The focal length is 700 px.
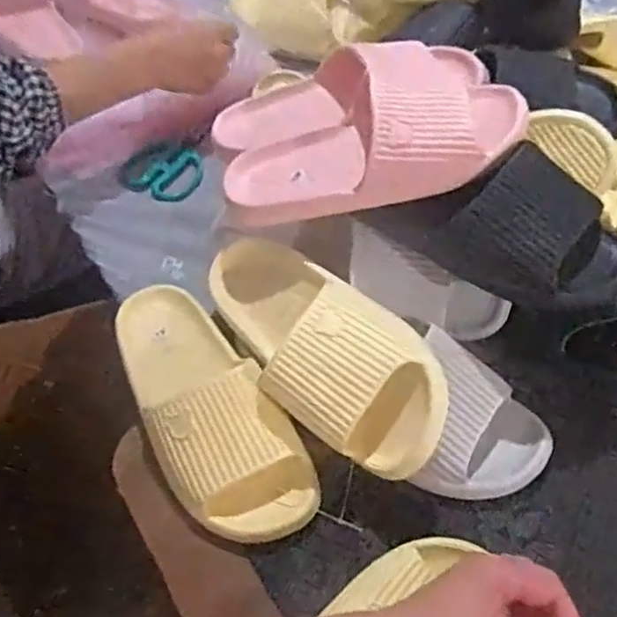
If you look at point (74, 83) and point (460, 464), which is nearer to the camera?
point (460, 464)

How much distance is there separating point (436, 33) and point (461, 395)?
457 mm

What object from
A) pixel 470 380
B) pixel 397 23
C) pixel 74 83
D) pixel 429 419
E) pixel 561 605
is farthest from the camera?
pixel 397 23

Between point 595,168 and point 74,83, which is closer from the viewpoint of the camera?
point 595,168

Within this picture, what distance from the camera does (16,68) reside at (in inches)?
25.14

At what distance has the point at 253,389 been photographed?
544 mm

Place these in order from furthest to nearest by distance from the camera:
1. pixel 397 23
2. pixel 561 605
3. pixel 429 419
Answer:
1. pixel 397 23
2. pixel 429 419
3. pixel 561 605

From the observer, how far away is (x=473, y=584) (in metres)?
0.42

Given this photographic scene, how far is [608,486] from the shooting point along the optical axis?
57.7 centimetres

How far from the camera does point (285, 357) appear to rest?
52.5 centimetres

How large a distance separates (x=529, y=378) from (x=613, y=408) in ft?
0.25

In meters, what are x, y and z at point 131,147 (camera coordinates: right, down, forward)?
(-0.192, -0.174, 0.778)

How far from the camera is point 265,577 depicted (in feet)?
1.74

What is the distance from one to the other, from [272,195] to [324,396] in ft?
0.63

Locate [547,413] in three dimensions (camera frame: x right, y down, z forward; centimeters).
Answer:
(21.7, 9.6, 61.7)

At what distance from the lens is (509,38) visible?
824mm

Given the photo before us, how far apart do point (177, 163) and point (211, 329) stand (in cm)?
22.5

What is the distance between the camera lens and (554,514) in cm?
56.6

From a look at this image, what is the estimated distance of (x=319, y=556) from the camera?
532 mm

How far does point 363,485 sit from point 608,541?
0.21 meters

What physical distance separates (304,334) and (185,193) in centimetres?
31.1

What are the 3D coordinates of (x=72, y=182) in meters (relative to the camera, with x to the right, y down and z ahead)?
(-0.251, -0.132, 0.761)

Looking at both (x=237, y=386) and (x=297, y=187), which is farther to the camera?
(x=297, y=187)
